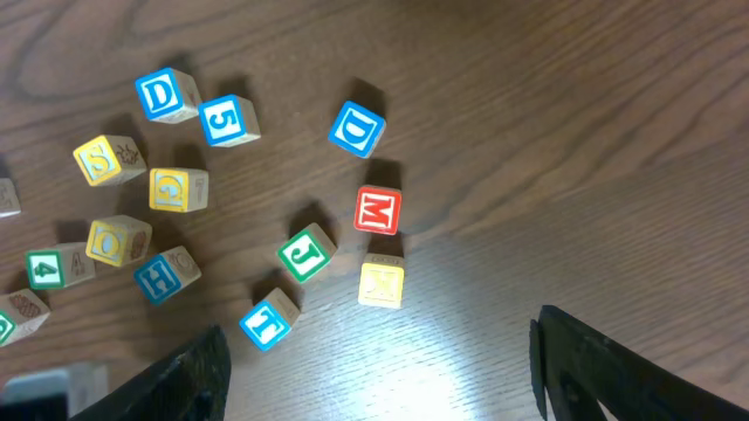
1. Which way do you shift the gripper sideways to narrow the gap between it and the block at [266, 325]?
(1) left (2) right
(1) left
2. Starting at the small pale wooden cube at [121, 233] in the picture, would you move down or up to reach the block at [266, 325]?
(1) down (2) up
(1) down
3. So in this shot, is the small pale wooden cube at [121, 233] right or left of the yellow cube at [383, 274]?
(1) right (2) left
(2) left
